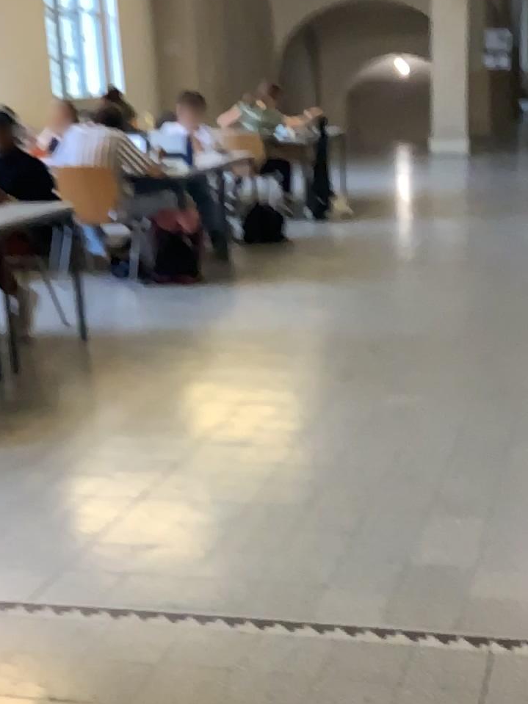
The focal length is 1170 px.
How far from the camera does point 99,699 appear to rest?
2781 millimetres

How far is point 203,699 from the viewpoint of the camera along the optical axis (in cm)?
275

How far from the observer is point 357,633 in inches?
120

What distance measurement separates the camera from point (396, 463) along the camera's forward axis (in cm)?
425

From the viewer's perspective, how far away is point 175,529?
3.80 m

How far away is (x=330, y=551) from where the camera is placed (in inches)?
141

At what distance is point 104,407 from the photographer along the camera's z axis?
500 centimetres
